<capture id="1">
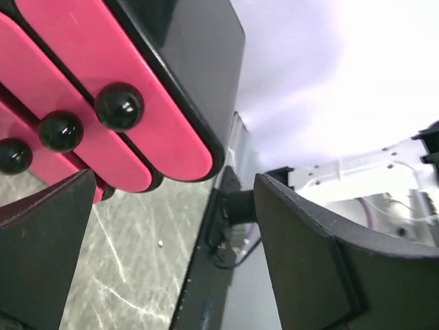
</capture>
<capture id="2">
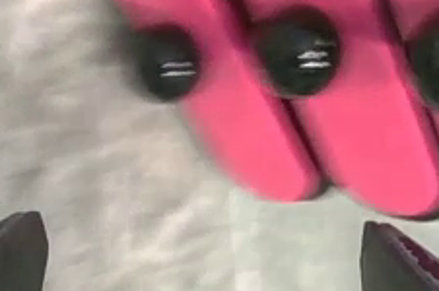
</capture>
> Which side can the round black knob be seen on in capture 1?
left
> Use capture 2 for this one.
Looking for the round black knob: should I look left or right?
right
